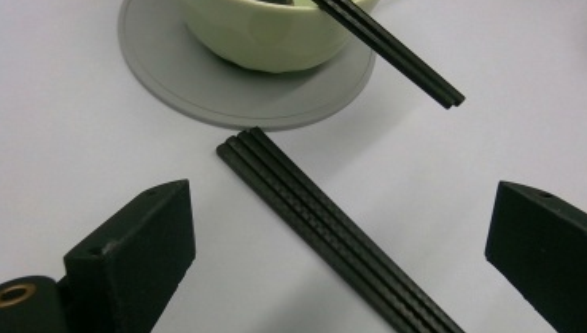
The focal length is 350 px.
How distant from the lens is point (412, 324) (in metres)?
0.148

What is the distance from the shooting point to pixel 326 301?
0.151 metres

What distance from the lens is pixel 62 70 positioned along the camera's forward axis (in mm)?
191

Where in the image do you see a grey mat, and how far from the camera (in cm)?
(172,78), 19.3 cm

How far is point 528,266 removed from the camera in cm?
7.8

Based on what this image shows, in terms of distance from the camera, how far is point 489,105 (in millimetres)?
222

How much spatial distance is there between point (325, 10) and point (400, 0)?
154mm

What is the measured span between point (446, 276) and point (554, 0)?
28.4 cm

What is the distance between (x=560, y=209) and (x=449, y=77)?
17.9cm

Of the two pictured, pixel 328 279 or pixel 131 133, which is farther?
pixel 131 133

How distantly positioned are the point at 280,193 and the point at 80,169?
0.095 metres

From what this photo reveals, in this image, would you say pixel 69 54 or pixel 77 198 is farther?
pixel 69 54

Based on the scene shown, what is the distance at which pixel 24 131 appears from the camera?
171 millimetres

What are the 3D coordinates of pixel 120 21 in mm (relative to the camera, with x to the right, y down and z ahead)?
(-102, -85, 208)

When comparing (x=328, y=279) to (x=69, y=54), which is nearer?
(x=328, y=279)

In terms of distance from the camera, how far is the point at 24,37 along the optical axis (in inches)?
7.81

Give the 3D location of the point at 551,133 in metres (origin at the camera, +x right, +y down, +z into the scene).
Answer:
(0.170, -0.022, 0.218)

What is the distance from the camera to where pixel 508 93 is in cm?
23.0
